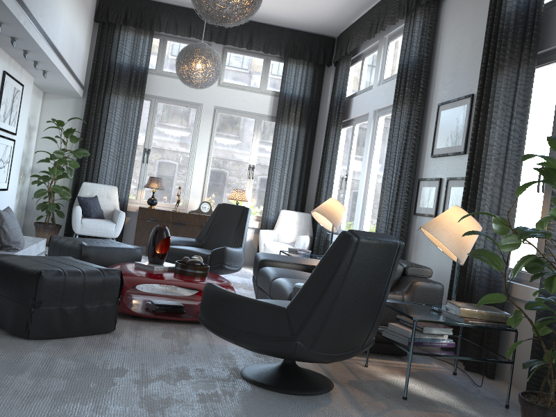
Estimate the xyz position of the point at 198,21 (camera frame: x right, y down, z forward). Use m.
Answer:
(-1.05, -2.48, 8.08)

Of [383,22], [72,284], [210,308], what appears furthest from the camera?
[383,22]

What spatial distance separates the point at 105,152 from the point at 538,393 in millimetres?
6428

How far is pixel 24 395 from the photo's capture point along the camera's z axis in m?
2.44

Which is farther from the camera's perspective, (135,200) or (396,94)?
(135,200)

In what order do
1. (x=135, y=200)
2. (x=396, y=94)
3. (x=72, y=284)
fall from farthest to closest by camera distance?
(x=135, y=200)
(x=396, y=94)
(x=72, y=284)

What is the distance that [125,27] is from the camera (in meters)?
7.94

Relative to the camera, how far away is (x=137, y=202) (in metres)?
8.17

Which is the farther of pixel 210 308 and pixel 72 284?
pixel 72 284

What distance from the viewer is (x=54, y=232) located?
7.41 meters

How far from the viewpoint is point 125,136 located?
7.96 metres

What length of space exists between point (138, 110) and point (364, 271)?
5.91m

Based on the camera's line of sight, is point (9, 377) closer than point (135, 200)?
Yes

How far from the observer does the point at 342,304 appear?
9.03ft

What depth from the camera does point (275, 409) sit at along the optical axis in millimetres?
2687

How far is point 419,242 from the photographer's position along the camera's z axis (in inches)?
207

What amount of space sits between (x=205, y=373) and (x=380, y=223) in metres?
3.17

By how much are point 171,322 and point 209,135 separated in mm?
4572

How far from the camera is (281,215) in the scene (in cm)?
832

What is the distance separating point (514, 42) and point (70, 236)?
5945 millimetres

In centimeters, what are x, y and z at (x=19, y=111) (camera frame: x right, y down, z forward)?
(-262, -99, 625)

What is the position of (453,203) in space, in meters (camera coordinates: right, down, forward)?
(1.35, -0.04, 4.72)

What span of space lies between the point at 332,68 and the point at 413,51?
3.01 meters
